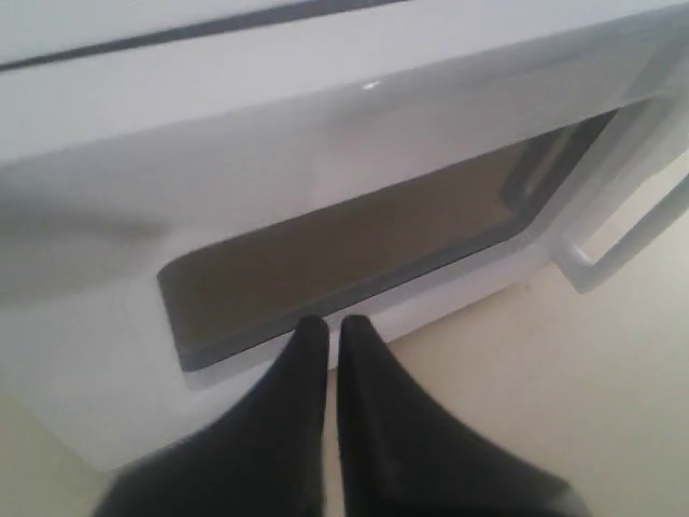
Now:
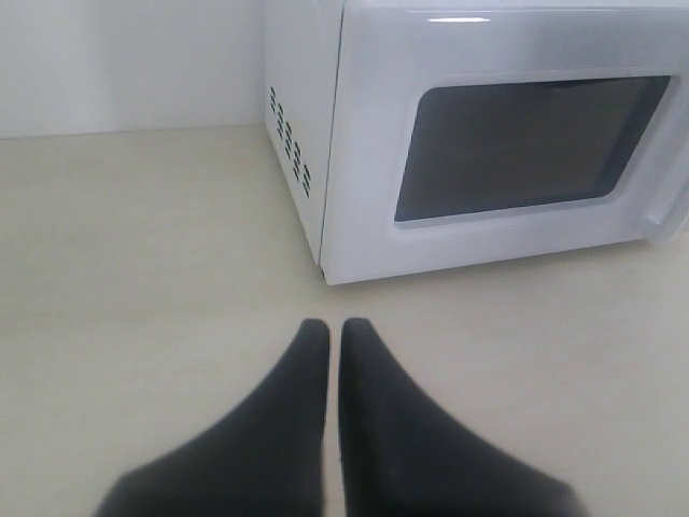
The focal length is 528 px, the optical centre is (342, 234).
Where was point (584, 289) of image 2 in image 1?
[473, 351]
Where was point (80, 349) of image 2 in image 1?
out of view
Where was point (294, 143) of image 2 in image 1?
out of view
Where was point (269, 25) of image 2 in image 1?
out of view
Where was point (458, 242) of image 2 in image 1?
hidden
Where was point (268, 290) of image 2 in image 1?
out of view
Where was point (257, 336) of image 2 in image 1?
out of view
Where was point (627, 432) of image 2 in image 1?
out of view
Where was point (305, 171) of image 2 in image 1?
out of view
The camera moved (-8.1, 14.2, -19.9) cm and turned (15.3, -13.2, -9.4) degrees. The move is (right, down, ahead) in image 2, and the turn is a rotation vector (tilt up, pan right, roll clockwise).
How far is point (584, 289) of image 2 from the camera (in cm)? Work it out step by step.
Match in image 1: (473, 351)
Lens distortion: small
Corrected for the turn = (473, 351) rotated by (-15.3, 13.2, 9.4) degrees = (598, 569)
Parallax in y = 569 - 289 = 280 px
Pixels from centre = 569 - 234 = 335 px
Depth = (focal length · move down - pixels from centre · move ahead) / parallax = (528 · 14.2 - 335 · (-19.9)) / 280 = (7497.6 - (-6666.5)) / 280 = 14164.1 / 280 = 50.6 cm
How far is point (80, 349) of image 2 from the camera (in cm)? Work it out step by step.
Match in image 1: out of view, so can't triangulate
Depth ≈ 41.1 cm
